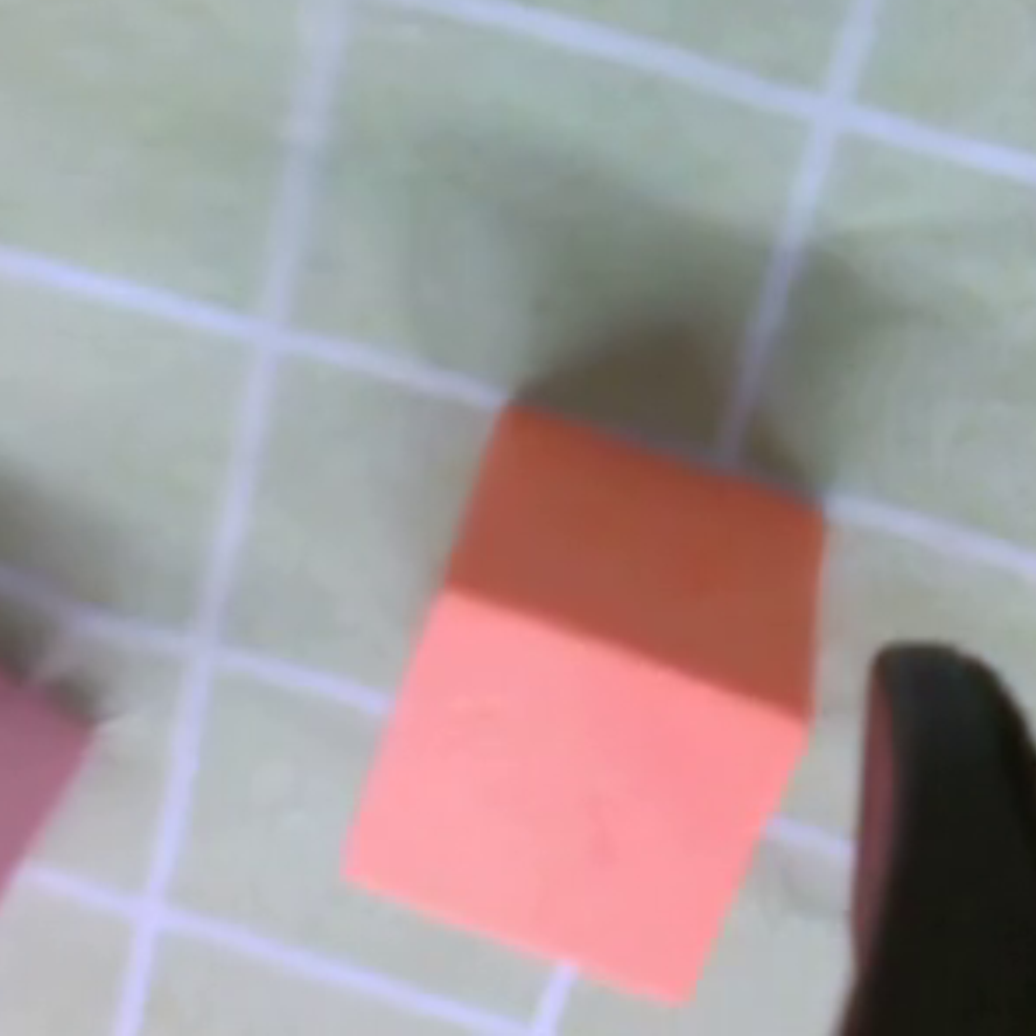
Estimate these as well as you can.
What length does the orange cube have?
It's about 48 mm long.
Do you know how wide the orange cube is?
About 34 mm.
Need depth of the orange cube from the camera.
I'd estimate 181 mm.
